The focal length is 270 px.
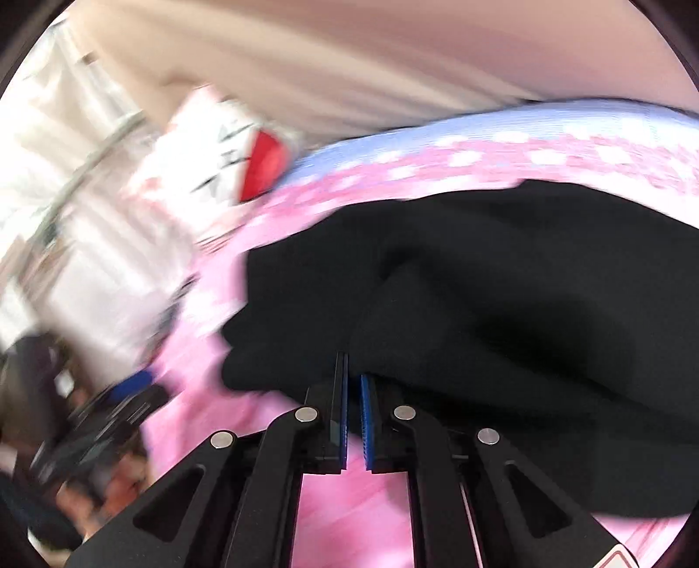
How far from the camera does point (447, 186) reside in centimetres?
24.5

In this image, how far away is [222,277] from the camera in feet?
1.411

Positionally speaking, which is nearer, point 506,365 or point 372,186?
point 506,365

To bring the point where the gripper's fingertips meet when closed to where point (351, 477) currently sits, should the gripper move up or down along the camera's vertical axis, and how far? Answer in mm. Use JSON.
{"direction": "down", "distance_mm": 78}

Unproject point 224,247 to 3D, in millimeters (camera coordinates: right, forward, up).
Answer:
(-265, 516, 97)

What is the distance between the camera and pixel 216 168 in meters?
0.473

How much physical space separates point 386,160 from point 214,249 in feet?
1.388

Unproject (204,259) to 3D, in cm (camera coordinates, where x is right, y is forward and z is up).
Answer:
(-33.7, 55.2, 8.0)

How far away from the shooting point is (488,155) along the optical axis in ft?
0.780

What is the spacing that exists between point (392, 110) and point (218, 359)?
420 millimetres

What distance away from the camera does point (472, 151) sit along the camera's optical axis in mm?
256

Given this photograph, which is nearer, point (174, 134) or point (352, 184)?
point (352, 184)

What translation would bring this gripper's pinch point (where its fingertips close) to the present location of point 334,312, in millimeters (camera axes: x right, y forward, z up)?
(-14, 85, 22)

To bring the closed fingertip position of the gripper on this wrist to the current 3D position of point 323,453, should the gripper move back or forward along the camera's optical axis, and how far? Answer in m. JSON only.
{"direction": "back", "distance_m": 0.066}

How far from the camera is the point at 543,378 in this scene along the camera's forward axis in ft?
0.342

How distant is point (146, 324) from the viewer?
585mm

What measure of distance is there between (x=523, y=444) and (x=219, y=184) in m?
0.615

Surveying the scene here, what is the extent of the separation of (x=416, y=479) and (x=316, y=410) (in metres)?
0.036

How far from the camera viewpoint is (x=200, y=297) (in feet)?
1.441

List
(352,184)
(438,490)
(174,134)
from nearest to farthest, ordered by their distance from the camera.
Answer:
(438,490), (352,184), (174,134)

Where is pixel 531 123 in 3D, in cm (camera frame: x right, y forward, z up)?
(21.7, 22.3, 20.6)

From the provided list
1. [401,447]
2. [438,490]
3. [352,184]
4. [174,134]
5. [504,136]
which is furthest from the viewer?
[174,134]

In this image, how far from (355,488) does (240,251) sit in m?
0.418

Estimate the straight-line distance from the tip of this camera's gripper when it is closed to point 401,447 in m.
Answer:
0.066

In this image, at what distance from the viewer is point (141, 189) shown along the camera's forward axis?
43.6cm

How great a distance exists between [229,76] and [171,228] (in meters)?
0.345

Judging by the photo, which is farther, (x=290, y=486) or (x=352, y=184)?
(x=352, y=184)
